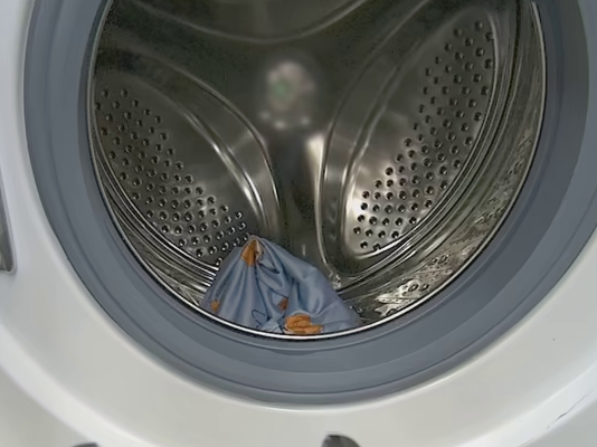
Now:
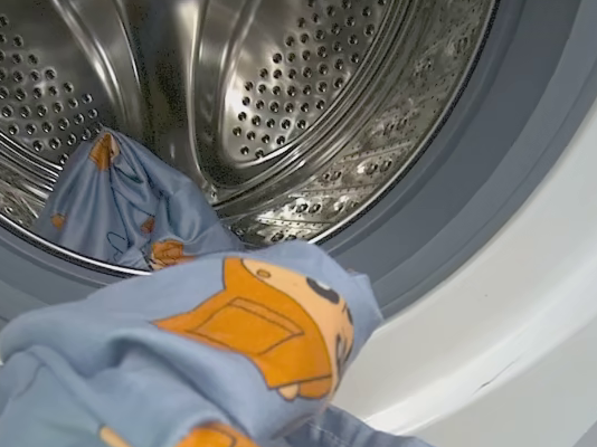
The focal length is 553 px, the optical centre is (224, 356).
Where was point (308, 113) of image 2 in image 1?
[417, 211]
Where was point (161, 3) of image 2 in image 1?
[295, 141]
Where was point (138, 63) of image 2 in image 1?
[276, 186]
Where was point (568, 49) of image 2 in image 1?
[581, 153]
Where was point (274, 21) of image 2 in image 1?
[387, 143]
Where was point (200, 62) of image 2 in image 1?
[325, 180]
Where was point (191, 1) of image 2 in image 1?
[318, 137]
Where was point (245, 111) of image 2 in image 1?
[363, 214]
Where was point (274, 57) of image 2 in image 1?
[387, 170]
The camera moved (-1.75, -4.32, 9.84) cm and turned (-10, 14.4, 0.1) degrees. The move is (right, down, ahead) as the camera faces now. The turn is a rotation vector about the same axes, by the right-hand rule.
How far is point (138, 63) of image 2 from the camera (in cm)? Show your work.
Match in image 1: (276, 186)
Lens distortion: small
Corrected for the turn = (276, 186) rotated by (10, -14.4, -0.1) degrees = (134, 71)
Parallax in y = 71 - 63 = 8 px, too small to triangulate
Estimated depth: about 47.2 cm
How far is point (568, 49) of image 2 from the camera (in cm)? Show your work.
Match in image 1: (581, 153)
Lens distortion: too large to triangulate
Estimated depth: about 21.0 cm
